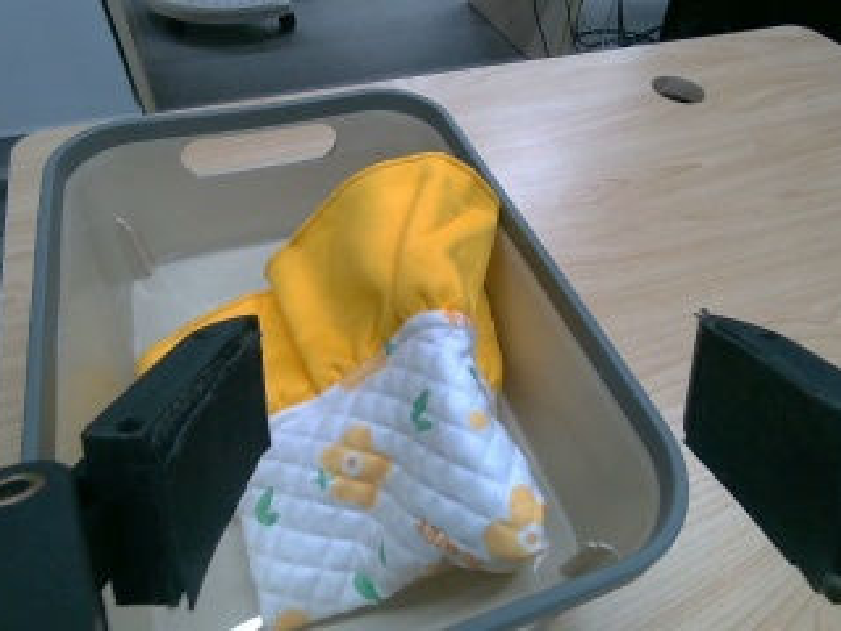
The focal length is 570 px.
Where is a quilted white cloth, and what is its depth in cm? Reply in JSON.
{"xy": [392, 490], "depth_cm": 20.7}
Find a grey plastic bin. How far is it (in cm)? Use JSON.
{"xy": [164, 227], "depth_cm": 31.8}
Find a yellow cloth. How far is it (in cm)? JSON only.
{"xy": [385, 256], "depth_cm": 22.4}
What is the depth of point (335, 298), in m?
0.25
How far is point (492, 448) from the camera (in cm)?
18.7
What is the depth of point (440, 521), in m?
0.19
